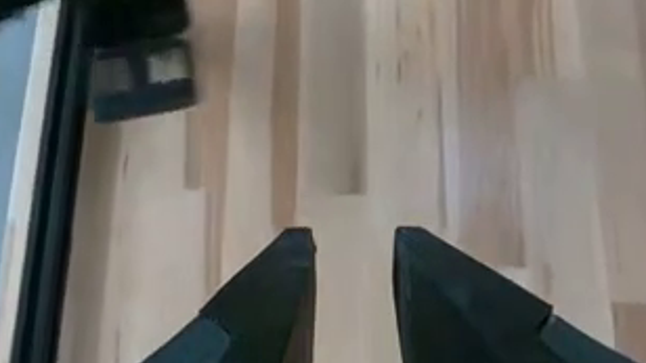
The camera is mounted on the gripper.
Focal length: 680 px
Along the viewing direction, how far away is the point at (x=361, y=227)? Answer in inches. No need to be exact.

I'd say 16 inches.

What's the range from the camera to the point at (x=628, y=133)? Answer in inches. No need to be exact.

Roughly 16 inches.

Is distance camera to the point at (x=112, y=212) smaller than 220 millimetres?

no

